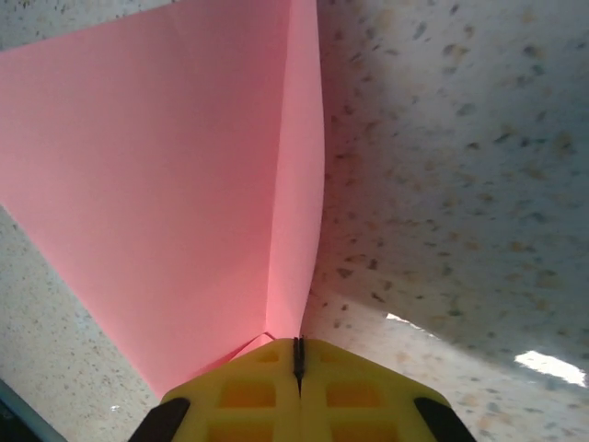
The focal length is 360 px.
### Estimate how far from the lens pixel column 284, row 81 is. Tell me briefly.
The range from the camera to pixel column 284, row 81 is 10.3 cm.

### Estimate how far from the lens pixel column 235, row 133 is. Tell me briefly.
The range from the camera to pixel column 235, row 133 is 11.3 cm.

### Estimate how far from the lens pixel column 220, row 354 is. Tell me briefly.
The range from the camera to pixel column 220, row 354 is 14.3 cm.

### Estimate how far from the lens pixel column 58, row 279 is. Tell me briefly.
The range from the camera to pixel column 58, row 279 is 22.2 cm.

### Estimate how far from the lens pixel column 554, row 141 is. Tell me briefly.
The range from the camera to pixel column 554, row 141 is 7.2 cm.

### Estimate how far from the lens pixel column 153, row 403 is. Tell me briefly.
The range from the camera to pixel column 153, row 403 is 19.9 cm.

